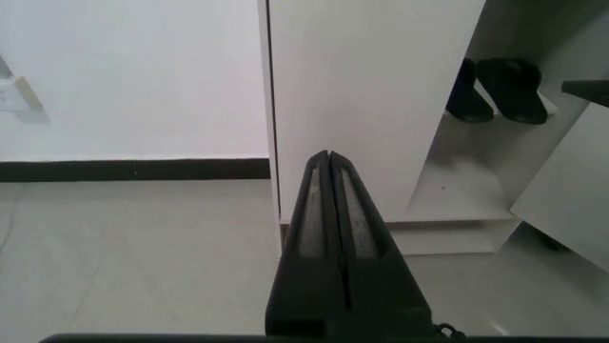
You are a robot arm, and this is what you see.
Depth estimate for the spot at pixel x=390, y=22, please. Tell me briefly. 0.293 metres.
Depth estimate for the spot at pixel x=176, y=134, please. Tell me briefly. 0.623 metres.
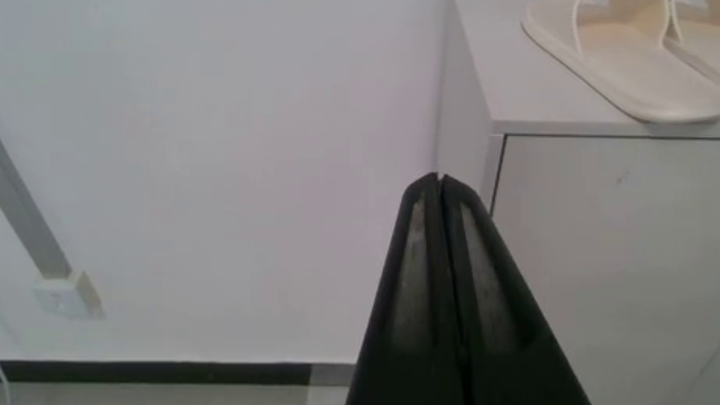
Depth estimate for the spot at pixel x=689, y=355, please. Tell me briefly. 0.393 metres.
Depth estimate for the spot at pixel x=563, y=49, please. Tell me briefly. 0.306 metres.
